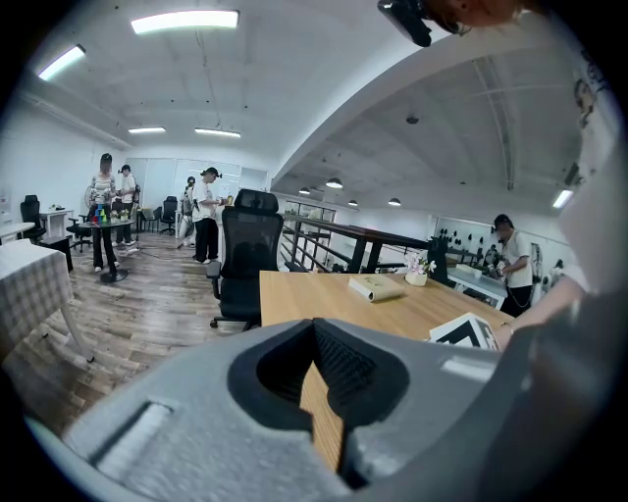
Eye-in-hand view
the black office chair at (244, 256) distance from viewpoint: 1.15 m
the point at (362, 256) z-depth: 0.94 m
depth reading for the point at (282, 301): 0.45 m
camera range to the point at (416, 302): 0.56 m
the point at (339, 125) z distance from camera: 1.40 m
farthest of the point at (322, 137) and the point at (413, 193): The point at (413, 193)
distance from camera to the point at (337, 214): 7.57 m
